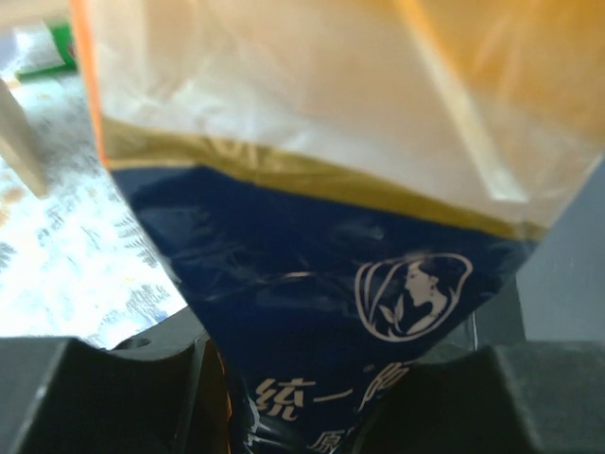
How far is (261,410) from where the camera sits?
7.0 centimetres

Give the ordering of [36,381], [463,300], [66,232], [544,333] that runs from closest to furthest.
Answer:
[36,381], [463,300], [544,333], [66,232]

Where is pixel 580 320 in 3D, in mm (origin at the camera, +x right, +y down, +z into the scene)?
(326, 102, 417)

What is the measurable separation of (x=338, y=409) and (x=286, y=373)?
0.01 m

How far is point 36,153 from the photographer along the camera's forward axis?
20.50 inches

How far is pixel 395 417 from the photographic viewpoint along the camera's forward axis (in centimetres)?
6.4

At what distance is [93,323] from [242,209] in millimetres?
418

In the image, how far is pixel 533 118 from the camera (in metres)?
0.04

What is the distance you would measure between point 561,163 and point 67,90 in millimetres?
738

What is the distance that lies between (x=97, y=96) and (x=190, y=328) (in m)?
0.06

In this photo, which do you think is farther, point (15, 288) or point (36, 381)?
point (15, 288)

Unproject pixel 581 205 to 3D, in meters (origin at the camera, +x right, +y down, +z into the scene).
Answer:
(0.404, -0.035, 0.516)

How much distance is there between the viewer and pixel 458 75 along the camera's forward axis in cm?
4.1

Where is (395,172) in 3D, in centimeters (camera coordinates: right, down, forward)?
(1.2, -0.7, 4.3)

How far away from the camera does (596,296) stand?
43.6 centimetres

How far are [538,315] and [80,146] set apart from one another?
64.4cm

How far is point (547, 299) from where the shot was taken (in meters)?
0.43

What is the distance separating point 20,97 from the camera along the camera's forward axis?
0.60 m

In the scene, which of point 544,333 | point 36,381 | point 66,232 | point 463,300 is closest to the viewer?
point 36,381

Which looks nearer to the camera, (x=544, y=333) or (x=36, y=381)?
(x=36, y=381)

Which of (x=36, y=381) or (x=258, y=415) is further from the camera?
(x=258, y=415)

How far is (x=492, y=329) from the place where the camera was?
15.99 inches
